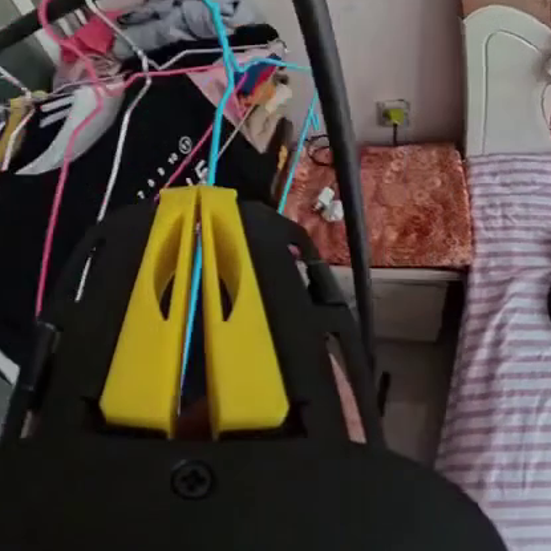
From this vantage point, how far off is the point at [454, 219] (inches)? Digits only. 34.1
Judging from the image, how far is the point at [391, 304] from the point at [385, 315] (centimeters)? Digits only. 7.3
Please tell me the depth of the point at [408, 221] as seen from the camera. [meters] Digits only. 0.910
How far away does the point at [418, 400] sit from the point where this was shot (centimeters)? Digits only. 120.9
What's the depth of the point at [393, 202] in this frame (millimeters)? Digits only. 956
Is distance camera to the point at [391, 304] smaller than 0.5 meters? No.
